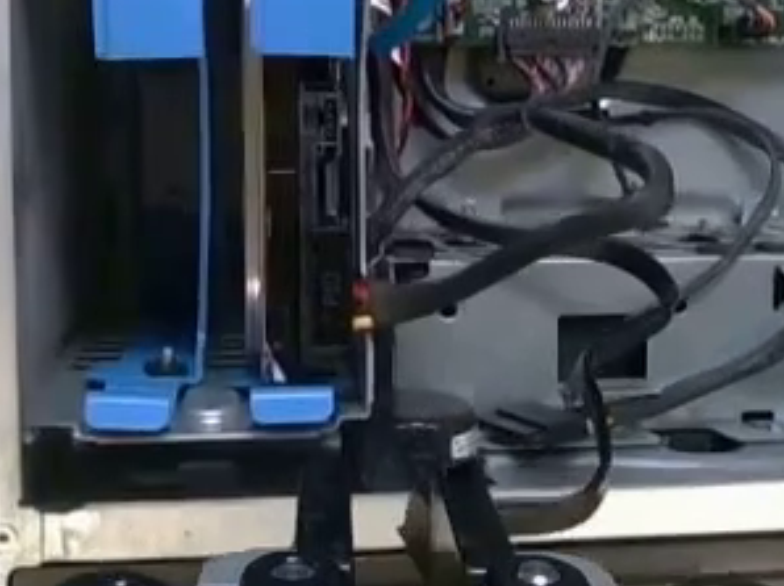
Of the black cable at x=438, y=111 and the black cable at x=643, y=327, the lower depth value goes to the black cable at x=643, y=327.
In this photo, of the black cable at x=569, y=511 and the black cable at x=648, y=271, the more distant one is the black cable at x=648, y=271.
